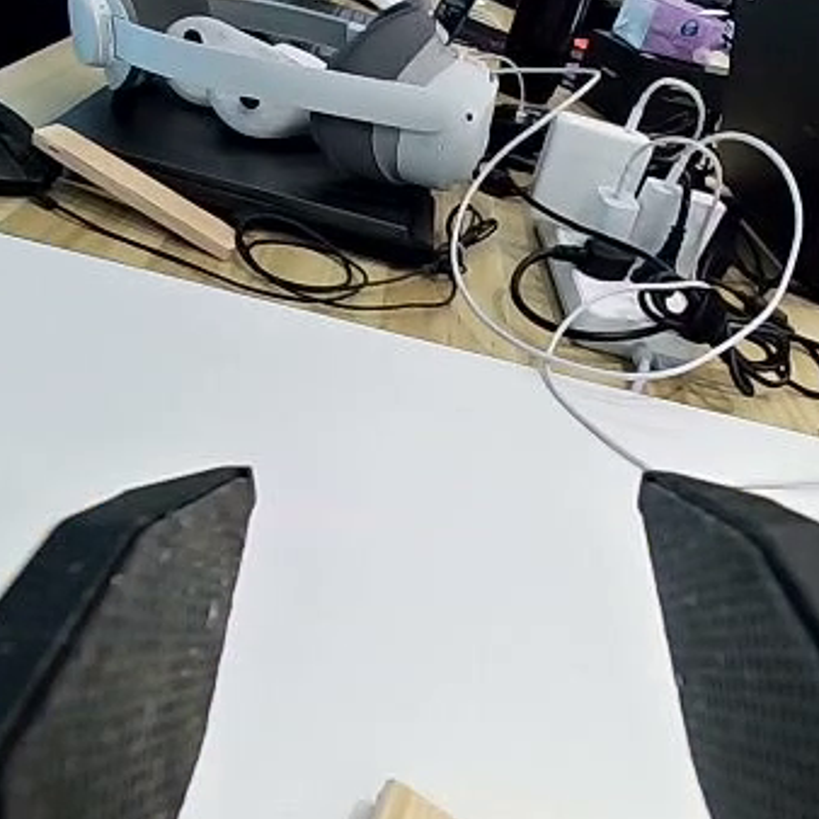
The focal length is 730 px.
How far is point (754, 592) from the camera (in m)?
0.069
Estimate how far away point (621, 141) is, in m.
0.513
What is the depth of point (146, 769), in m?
0.071
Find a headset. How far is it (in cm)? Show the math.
Location: (396, 110)
Endpoints: (74, 42), (493, 107)
Apparent size = √((493 - 74)² + (107 - 42)²) = 424 px
Actual size ≈ 26.6 cm
Depth = focal length · actual size / apparent size = 730 · 26.6 / 424 = 45.8 cm
